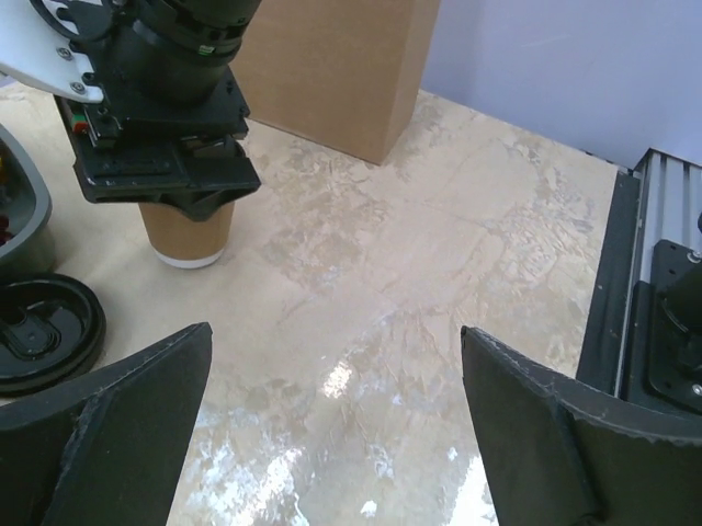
Q: Compared with the jaws, is the lid seen at (52, 317) on the left or the right?
A: left
Q: Find the left/right offset of the brown paper bag seen at (327, 70) relative to the tips of the gripper. Give it in mm.
A: left: 21 mm
Q: Say how far the tool tip is from the lidless brown cup seen at (187, 243). Give it in mm.
A: around 243 mm
